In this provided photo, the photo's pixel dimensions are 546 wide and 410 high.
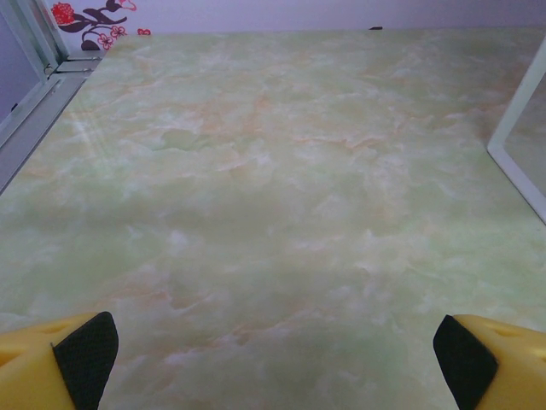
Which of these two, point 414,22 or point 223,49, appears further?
point 414,22

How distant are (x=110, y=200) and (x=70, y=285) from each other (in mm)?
64

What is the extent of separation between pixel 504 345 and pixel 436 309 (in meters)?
0.109

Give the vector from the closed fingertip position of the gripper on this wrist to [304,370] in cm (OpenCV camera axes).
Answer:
(1.4, 4.6, 5.8)

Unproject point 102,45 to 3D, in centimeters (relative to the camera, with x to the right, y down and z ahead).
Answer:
(-21.6, -20.1, 42.0)

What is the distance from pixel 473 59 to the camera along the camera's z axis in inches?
13.83

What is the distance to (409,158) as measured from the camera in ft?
0.814

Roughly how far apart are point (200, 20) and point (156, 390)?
1.302 feet

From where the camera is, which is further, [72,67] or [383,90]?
[72,67]

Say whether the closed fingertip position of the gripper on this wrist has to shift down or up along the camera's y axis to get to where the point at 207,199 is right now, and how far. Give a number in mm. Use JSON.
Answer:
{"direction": "up", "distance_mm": 33}

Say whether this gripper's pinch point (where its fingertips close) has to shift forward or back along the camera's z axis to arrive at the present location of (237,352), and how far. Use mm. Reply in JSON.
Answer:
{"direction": "forward", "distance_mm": 63}

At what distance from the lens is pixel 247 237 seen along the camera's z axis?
0.203 metres

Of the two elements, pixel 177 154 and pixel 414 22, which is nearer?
pixel 177 154

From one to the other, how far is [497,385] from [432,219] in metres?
0.151

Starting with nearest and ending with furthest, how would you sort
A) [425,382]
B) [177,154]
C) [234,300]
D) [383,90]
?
[425,382] → [234,300] → [177,154] → [383,90]

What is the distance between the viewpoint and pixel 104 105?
0.304m

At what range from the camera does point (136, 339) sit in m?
0.163

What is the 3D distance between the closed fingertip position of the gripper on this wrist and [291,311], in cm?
8.1

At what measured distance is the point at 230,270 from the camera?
7.41 inches

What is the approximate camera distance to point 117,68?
35.2 cm

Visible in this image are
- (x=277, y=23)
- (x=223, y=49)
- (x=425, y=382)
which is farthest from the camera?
(x=277, y=23)

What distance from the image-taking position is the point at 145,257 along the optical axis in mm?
195

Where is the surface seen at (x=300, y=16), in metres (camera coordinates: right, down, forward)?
(0.033, -0.224, 0.397)

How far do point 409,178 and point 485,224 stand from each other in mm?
55

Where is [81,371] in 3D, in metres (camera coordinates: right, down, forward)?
(-0.046, 0.040, 0.079)

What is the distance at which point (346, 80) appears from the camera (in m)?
0.325

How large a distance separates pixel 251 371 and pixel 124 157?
0.184 meters
